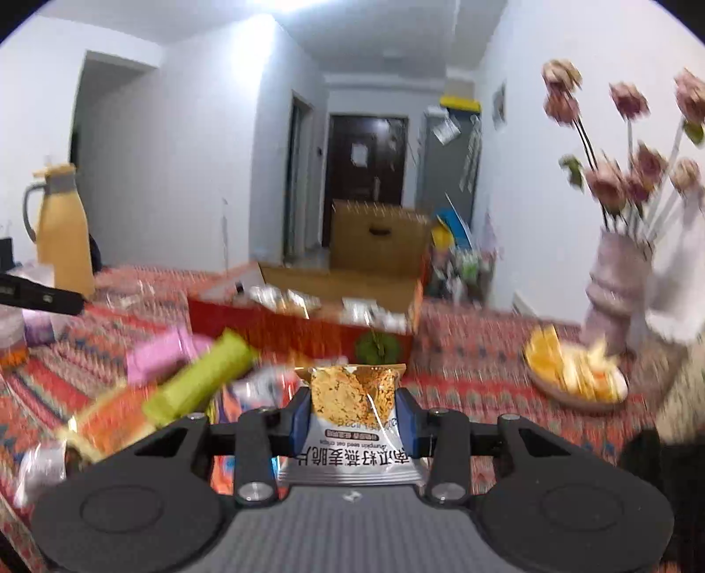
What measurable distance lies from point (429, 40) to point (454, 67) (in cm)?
46.2

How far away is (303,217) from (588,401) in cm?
419.7

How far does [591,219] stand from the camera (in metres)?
0.762

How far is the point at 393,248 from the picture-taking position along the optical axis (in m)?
1.237

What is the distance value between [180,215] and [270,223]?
94.3cm

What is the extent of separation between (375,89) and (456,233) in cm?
296.8

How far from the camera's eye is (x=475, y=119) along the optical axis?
8.090ft

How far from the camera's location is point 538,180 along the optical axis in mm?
1202

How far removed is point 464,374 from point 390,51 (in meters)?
3.949

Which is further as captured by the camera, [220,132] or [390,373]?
[220,132]

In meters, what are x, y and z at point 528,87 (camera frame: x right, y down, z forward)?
(0.896, -1.193, 1.196)

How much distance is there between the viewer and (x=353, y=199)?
4.579 m

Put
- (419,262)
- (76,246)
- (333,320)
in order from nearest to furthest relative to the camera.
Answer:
(333,320), (76,246), (419,262)

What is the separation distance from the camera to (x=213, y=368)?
324mm

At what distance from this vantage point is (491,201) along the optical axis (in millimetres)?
2075

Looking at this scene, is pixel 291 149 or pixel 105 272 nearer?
pixel 105 272

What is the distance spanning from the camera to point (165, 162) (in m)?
2.624

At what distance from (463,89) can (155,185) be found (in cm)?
345.8

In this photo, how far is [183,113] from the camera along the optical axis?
2.408m

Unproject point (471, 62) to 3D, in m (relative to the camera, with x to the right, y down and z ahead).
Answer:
(1.213, -2.648, 2.464)

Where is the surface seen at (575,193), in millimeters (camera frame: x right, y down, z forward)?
(741, -420, 856)

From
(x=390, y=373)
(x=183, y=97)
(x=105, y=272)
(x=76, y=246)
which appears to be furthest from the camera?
(x=183, y=97)

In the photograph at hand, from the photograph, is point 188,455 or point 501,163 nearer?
point 188,455
